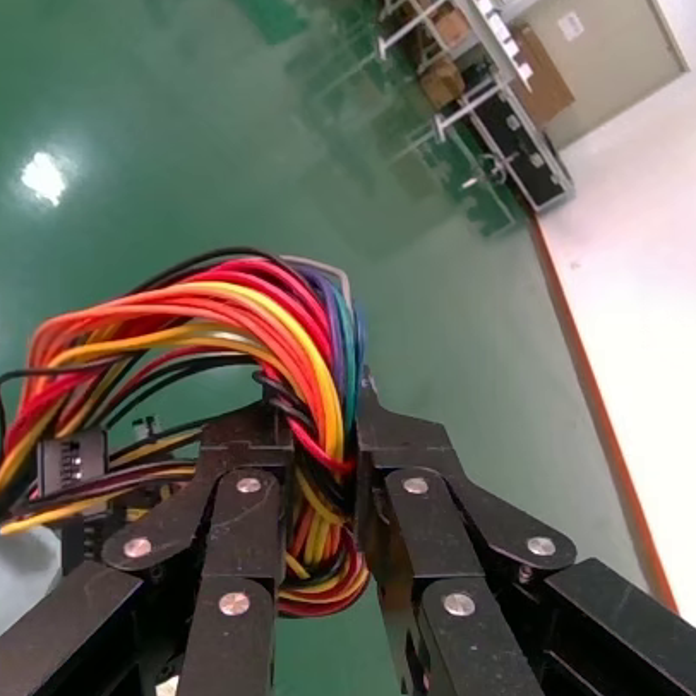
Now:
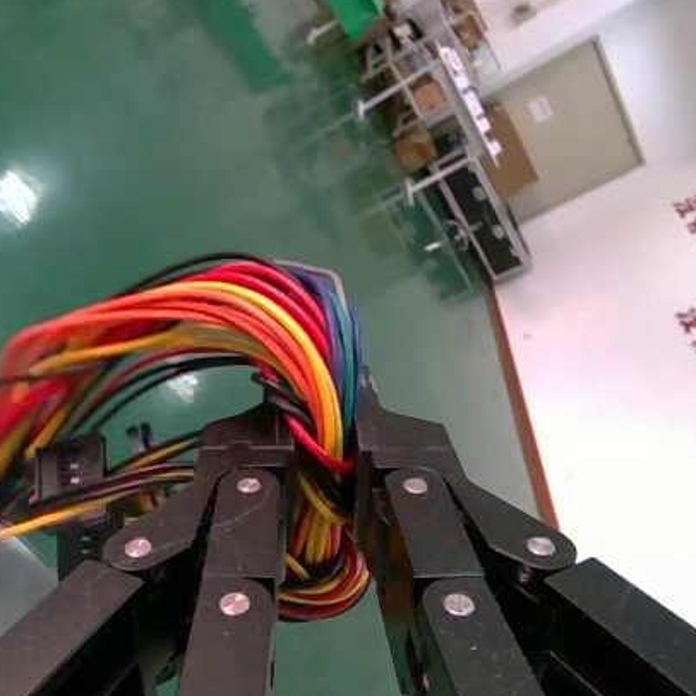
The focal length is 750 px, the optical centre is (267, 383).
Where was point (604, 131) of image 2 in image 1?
[640, 41]
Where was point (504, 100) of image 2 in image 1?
[532, 20]
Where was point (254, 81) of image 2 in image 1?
[270, 32]
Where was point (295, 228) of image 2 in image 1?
[325, 177]
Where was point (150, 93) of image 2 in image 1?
[164, 53]
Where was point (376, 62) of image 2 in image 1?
out of view
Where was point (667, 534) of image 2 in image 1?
out of view
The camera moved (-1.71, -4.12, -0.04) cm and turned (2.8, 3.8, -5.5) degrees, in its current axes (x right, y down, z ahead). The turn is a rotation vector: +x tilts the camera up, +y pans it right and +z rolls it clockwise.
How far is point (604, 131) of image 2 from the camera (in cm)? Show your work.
Same point in image 1: (640, 41)
Lens distortion: small
With the camera's turn undone = (640, 41) rotated by (-2.8, -3.8, 5.5) degrees = (601, 127)
Disparity in y = 127 − 131 = -4 px, too small to triangulate
Depth ≈ 646.9 cm
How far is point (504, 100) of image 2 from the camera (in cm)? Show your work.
Same point in image 1: (532, 20)
Lens distortion: small
With the camera's turn undone = (532, 20) rotated by (-2.8, -3.8, 5.5) degrees = (503, 95)
Disparity in y = 95 − 100 = -5 px, too small to triangulate
Depth ≈ 643.8 cm
